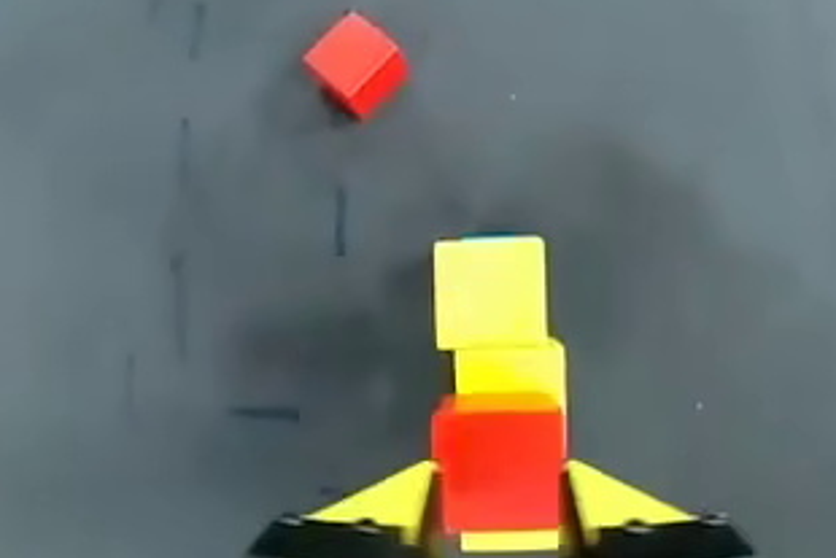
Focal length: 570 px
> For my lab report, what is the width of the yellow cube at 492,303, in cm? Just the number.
3.0
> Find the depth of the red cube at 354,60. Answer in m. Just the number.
0.223
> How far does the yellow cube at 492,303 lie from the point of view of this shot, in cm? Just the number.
15.5
